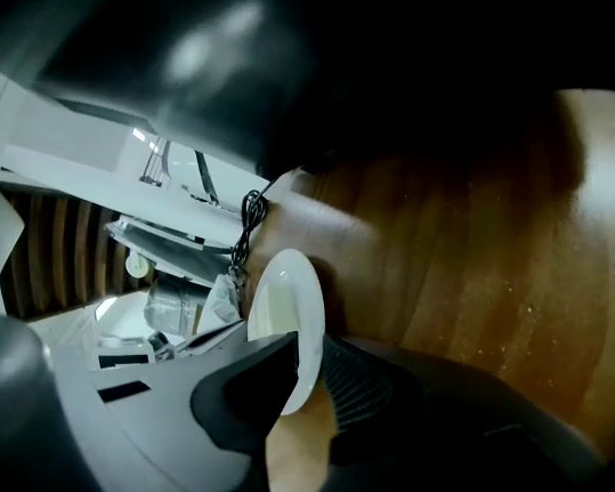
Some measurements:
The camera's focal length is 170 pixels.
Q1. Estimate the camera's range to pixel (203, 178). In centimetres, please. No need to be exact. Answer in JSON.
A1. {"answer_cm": 120}

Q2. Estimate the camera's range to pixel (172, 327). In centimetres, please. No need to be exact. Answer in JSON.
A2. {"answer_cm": 185}

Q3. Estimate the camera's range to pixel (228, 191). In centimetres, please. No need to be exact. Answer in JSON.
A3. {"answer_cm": 133}

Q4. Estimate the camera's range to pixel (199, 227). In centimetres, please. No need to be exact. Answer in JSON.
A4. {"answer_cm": 103}

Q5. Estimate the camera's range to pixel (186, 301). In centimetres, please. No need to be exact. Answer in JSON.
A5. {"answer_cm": 195}

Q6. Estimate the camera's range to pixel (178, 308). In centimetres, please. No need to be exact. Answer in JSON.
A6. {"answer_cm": 188}

